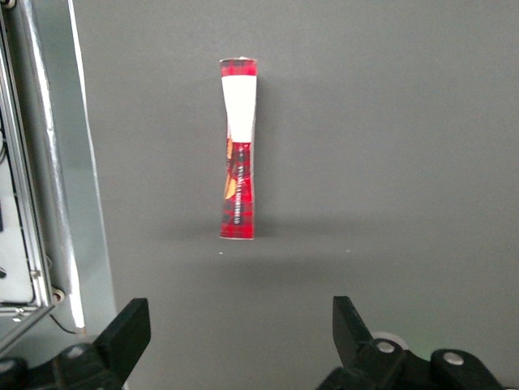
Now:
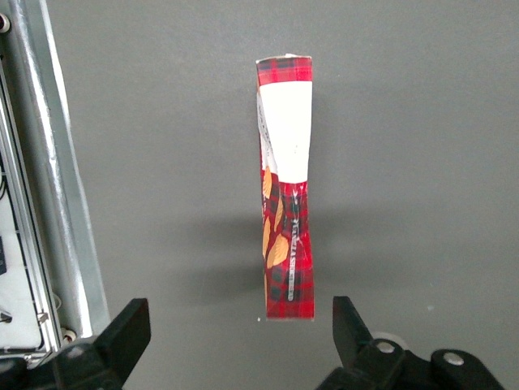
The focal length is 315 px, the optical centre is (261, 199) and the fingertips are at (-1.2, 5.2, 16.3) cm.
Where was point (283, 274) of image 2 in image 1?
[232, 204]
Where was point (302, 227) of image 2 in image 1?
[246, 173]
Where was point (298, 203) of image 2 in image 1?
[242, 156]
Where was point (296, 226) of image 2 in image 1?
[241, 171]
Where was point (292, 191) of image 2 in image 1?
[238, 147]
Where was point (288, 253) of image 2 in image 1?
[235, 189]
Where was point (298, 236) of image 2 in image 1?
[243, 178]
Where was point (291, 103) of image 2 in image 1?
[242, 90]
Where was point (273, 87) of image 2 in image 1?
[230, 78]
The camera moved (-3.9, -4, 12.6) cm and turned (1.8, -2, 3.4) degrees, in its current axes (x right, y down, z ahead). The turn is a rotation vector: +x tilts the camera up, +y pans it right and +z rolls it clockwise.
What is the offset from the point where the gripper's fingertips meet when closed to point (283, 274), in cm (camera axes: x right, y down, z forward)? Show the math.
In image 1: (232, 204)
Lens distortion: small
Corrected for the turn = (232, 204) rotated by (-1.8, 2, -3.4) degrees = (244, 215)
Disparity in y = 215 - 274 = -59 px
Pixels from centre = 215 - 199 = 16 px
Depth = (focal length * move down - pixels from centre * move ahead) / disparity = (315 * (-4) - 16 * 12.6) / (-59) = (-1260 - 201.6) / (-59) = -1461.6 / (-59) = 24.8 cm
Right of the camera = (x - centre x) * depth / focal length = (283 - 261) * 24.8 / 315 = 1.7 cm
Down from the camera = (y - centre y) * depth / focal length = (274 - 199) * 24.8 / 315 = 5.9 cm
From the fingertips = (right, down, depth) - fingertips = (1.7, 5.9, 24.8) - (-1.2, 5.2, 16.3) = (2.9, 0.7, 8.5) cm
Between the fingers? no
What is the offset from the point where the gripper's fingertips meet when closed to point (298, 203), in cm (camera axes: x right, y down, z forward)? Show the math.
In image 1: (242, 156)
Lens distortion: small
Corrected for the turn = (242, 156) rotated by (-1.8, 2, -3.4) degrees = (251, 167)
Disparity in x = 251 - 298 = -47 px
Pixels from centre = 251 - 261 = -10 px
Depth = (focal length * move right - pixels from centre * move ahead) / disparity = (315 * (-3.9) - (-10) * 12.6) / (-47) = (-1228.5 - (-126)) / (-47) = -1102.5 / (-47) = 23.5 cm
Right of the camera = (x - centre x) * depth / focal length = (298 - 261) * 23.5 / 315 = 2.8 cm
Down from the camera = (y - centre y) * depth / focal length = (203 - 199) * 23.5 / 315 = 0.3 cm
From the fingertips = (right, down, depth) - fingertips = (2.8, 0.3, 23.5) - (-1.2, 5.2, 16.3) = (4.0, -4.9, 7.2) cm
Between the fingers? no
